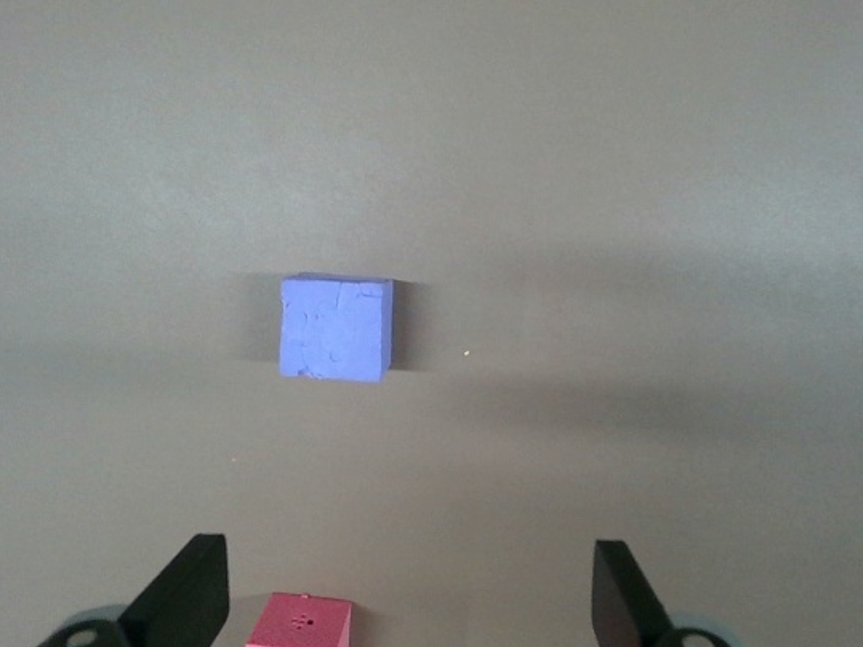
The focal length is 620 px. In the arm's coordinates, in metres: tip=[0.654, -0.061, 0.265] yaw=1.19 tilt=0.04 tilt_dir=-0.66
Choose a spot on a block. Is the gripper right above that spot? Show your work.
Block: at (337, 317)
Where the gripper would land: (439, 382)
Offset right in the image ≈ -0.057 m
Offset up in the image ≈ 0.050 m
Image right, in the arm's axes = (cos(yaw), sin(yaw)) = (cos(1.19), sin(1.19)) = (0.372, 0.928)
Image up, in the arm's axes = (-sin(yaw), cos(yaw)) = (-0.928, 0.372)
Move = offset right · image right + offset up · image up = -0.057 · (0.372, 0.928) + 0.050 · (-0.928, 0.372) = (-0.068, -0.034) m
Goal = tip + move = (0.654, -0.061) + (-0.068, -0.034) = (0.586, -0.095) m
Distance to move = √((-0.068)² + (-0.034)²) = 0.076 m
Lined up (within 0.02 m)? 0.076 ≥ 0.02, so no
